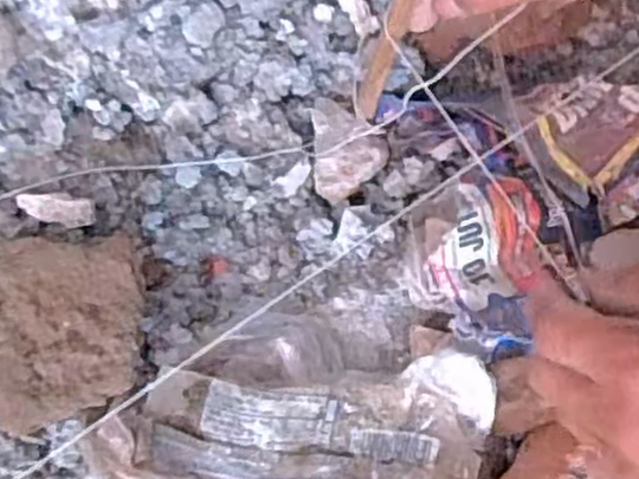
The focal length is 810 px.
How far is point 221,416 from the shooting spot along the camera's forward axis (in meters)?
0.341

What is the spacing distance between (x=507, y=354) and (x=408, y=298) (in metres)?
0.051

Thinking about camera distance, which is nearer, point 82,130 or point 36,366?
point 36,366

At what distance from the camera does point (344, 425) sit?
35.2 centimetres

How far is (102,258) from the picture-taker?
1.144 feet

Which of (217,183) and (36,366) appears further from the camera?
(217,183)

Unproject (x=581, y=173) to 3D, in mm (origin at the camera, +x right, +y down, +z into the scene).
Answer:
(123, -31, 379)

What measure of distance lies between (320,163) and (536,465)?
7.13 inches

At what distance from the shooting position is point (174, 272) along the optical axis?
394 millimetres

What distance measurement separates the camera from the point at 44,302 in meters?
0.343

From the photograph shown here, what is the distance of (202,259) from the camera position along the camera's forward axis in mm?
393

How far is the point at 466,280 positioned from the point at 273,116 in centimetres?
14.2

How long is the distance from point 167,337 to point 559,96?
21.7 centimetres

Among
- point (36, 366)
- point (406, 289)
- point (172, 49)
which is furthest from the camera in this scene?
point (172, 49)

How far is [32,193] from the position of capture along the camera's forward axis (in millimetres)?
391

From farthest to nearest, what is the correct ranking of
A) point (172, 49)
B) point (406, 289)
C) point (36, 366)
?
point (172, 49)
point (406, 289)
point (36, 366)

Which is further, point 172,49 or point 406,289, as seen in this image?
point 172,49

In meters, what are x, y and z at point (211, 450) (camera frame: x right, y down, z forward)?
(-0.045, 0.088, 0.340)

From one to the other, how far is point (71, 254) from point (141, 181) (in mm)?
69

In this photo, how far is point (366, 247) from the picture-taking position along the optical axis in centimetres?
39.8

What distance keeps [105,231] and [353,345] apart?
0.132m

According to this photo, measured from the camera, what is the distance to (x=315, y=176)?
0.420 meters

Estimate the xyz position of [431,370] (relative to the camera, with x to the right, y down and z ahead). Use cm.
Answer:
(4.9, 5.8, 35.8)
